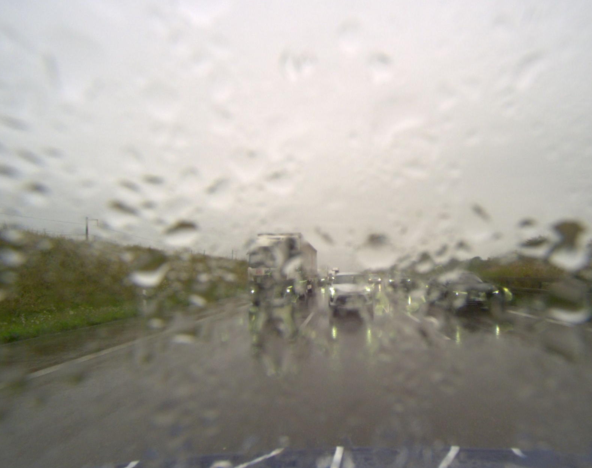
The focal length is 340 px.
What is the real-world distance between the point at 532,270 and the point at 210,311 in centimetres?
1888

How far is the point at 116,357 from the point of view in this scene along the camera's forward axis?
7.67 m

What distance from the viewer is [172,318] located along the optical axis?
17.9 metres

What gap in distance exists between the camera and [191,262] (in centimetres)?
3595

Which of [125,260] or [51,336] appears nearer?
[51,336]

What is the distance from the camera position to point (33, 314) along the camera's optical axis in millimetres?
14620

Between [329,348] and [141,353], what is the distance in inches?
169

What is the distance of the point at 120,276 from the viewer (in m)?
22.6

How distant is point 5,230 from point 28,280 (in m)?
4.18

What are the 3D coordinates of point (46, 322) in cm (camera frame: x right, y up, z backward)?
(-905, -335, -1365)

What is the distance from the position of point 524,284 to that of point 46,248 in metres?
24.1

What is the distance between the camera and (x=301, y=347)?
755 centimetres

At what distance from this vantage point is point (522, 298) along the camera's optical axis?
12.8m

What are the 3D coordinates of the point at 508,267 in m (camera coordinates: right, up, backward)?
(9.66, -1.49, -14.24)

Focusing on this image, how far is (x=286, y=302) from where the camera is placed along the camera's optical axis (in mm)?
17487

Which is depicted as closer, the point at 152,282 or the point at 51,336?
the point at 51,336

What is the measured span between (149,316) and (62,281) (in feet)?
17.5

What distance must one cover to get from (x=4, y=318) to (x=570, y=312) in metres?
19.2

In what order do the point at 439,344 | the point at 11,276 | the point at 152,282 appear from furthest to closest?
the point at 152,282, the point at 11,276, the point at 439,344

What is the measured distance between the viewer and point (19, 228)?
20.5m

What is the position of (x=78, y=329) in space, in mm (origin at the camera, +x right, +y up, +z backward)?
(-7209, -3291, -12313)

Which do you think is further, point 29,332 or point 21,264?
point 21,264

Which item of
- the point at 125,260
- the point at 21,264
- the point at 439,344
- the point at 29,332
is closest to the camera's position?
the point at 439,344
